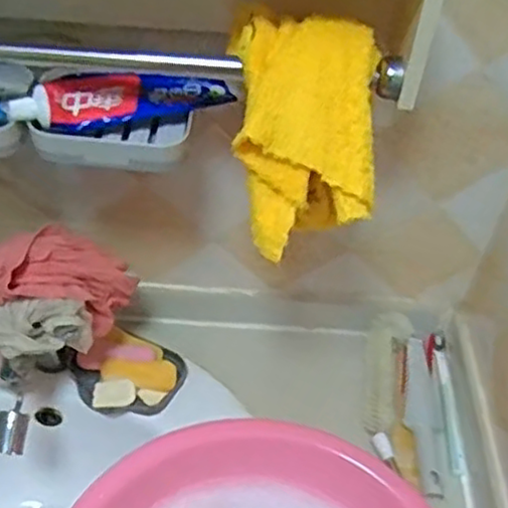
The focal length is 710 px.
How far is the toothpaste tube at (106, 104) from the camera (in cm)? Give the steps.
Endpoints: (5, 116), (225, 82)
Physical size ≈ 17.9 cm
Size in the image = √((225 − 5)² + (116 − 82)²) = 223 px
Depth = focal length × physical size / size in the image = 710 × 17.9 / 223 = 57.0 cm
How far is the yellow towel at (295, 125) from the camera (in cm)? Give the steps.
Endpoints: (274, 20), (274, 264)
Physical size ≈ 17.6 cm
Size in the image = 264 − 20 = 244 px
Depth = focal length × physical size / size in the image = 710 × 17.6 / 244 = 51.2 cm
